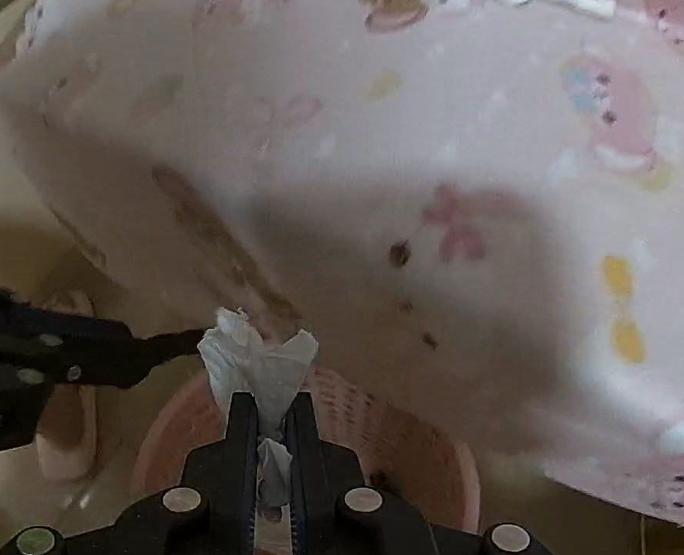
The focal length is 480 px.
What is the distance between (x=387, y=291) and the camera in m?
0.139

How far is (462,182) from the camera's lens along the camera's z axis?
14.8 cm

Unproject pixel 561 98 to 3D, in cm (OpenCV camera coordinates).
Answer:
(9.0, -7.1, 16.8)

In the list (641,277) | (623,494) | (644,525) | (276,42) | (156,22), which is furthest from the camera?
(644,525)

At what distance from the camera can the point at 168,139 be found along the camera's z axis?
171mm

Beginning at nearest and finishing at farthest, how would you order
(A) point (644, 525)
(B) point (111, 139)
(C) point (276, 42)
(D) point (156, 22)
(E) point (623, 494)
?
(E) point (623, 494)
(B) point (111, 139)
(C) point (276, 42)
(D) point (156, 22)
(A) point (644, 525)

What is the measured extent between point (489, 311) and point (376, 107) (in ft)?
0.290

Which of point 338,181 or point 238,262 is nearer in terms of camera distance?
point 338,181

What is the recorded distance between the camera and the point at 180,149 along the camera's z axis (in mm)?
167

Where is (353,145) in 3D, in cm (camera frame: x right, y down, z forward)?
(0.5, -4.5, 15.9)

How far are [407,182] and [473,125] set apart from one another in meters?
0.038

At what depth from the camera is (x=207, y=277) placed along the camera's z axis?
0.255 metres

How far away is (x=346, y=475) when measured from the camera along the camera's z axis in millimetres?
87

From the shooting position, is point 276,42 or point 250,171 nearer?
point 250,171

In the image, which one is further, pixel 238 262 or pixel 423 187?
pixel 238 262

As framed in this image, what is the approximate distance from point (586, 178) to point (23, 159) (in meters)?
0.351

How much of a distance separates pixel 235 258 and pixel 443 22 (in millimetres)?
149

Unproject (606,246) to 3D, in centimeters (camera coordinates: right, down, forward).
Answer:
(8.3, -1.0, 13.2)

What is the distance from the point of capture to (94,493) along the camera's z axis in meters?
0.494

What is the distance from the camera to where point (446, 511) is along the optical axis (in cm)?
32.1

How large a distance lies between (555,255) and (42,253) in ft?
2.187

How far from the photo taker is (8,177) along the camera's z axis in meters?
0.478

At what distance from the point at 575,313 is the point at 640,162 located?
2.96 inches
